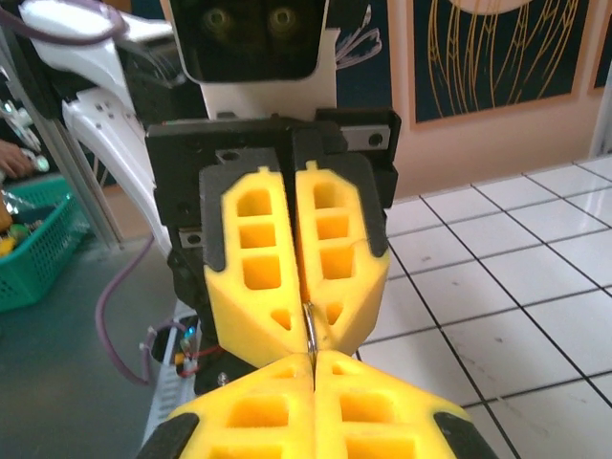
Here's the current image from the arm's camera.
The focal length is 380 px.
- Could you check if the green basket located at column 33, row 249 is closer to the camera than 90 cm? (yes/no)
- yes
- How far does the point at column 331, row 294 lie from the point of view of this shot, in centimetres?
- 10.4 cm
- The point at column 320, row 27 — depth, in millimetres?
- 108 mm
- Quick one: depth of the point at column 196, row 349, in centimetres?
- 45.9 cm
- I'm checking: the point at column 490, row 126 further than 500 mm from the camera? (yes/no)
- yes
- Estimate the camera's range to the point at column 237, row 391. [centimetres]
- 7.1 cm
